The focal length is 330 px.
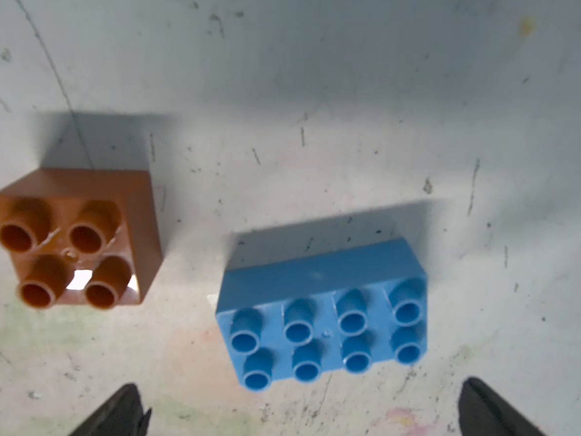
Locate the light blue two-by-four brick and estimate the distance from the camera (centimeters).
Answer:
(321, 313), 10.4 centimeters

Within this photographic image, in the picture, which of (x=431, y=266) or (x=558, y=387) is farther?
(x=558, y=387)

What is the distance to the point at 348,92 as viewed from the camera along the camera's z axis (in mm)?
92

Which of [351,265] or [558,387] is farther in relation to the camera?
[558,387]

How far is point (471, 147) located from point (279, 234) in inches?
2.57

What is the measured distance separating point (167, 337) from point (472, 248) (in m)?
0.117

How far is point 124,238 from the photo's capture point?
9.0 centimetres

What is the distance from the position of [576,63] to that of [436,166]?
4.5 centimetres

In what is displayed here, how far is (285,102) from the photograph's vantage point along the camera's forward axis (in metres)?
0.092

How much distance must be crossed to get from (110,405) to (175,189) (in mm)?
56

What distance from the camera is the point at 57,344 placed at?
0.421 feet

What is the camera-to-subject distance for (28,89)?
0.289ft

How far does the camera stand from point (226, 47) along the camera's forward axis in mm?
86

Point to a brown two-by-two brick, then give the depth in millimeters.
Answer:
(72,237), 84 millimeters

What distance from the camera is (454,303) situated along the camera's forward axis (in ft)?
0.420

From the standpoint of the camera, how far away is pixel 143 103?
9.1cm

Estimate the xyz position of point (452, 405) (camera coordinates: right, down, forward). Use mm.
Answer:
(74, 80, 155)

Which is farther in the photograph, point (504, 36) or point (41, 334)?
point (41, 334)

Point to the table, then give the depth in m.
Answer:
(378, 53), 0.088 m

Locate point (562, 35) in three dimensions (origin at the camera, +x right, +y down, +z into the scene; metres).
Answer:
(0.074, -0.046, 0.087)
